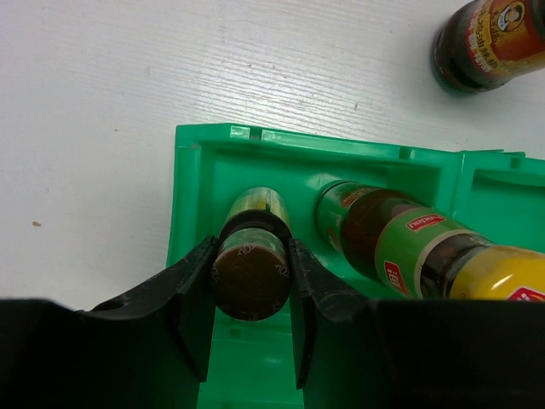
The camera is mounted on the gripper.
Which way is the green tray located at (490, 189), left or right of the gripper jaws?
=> Right for the green tray located at (490, 189).
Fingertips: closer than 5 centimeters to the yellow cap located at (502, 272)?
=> No.
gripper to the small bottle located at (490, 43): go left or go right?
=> Right, no doubt.
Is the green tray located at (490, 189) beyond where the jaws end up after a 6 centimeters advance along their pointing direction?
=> Yes.
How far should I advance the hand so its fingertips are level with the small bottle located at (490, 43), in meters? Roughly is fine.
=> Roughly 0.13 meters.
